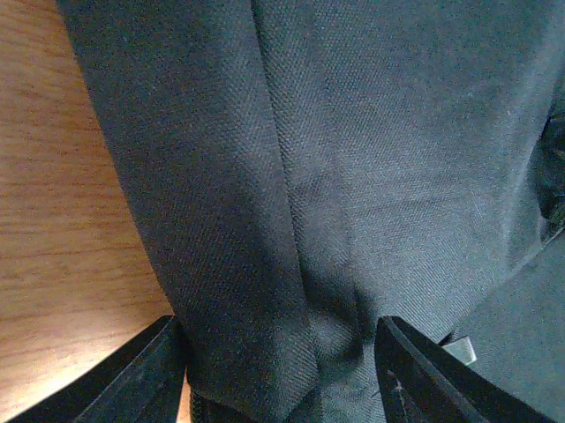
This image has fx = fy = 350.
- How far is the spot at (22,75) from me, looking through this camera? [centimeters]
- The spot at (22,75) sits about 10.3 centimeters away.
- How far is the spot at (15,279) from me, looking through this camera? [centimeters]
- The spot at (15,279) sits about 10.0 centimeters away.
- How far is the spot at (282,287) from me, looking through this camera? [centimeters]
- The spot at (282,287) sits about 9.2 centimeters away.
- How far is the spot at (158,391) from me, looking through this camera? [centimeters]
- The spot at (158,391) sits about 7.6 centimeters away.
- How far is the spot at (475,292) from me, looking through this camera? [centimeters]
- The spot at (475,292) sits about 15.2 centimeters away.
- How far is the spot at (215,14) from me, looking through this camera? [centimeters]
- The spot at (215,14) sits about 8.2 centimeters away.
